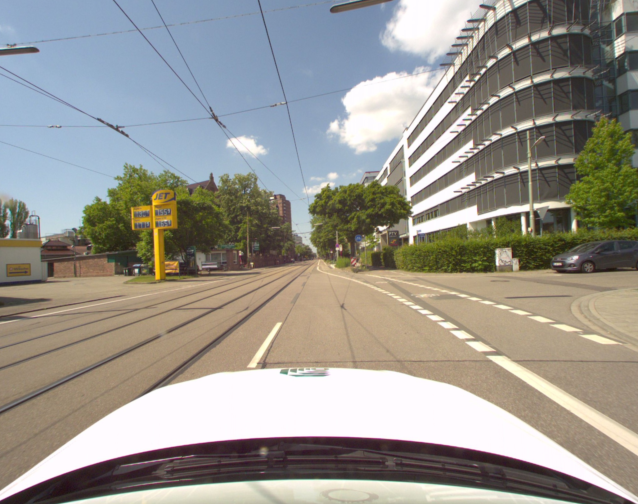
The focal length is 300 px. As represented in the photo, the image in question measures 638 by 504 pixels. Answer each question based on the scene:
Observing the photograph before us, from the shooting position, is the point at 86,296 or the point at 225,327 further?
the point at 86,296

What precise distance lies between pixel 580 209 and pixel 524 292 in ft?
52.6

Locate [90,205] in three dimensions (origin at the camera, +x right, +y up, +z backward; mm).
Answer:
(-36587, 7259, -45727)

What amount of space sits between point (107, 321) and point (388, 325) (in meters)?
7.65

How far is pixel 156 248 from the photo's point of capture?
25465 millimetres

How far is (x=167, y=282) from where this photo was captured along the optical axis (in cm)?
2532

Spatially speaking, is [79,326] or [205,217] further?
[205,217]

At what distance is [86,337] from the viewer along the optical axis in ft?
20.7

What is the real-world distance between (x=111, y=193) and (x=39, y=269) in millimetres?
21548

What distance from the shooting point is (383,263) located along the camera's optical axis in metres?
33.8

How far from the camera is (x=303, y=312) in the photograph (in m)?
8.22

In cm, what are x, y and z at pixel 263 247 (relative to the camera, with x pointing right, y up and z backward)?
(-1420, 113, -7543)

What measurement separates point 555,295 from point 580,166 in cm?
1604

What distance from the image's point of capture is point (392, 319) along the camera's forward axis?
7023 millimetres

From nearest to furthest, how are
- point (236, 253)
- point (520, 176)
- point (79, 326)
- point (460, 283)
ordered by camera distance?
1. point (79, 326)
2. point (460, 283)
3. point (520, 176)
4. point (236, 253)

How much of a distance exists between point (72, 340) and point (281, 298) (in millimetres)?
6536

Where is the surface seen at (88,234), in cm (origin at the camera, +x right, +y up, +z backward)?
(-3278, 247, -4074)

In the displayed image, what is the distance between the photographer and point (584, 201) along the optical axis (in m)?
20.2

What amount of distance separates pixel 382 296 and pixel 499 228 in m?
14.5

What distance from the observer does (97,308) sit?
11.2 metres

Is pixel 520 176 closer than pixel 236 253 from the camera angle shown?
Yes

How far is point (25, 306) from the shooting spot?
12.5 metres

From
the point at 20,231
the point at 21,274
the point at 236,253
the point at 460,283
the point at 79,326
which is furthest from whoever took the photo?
the point at 20,231
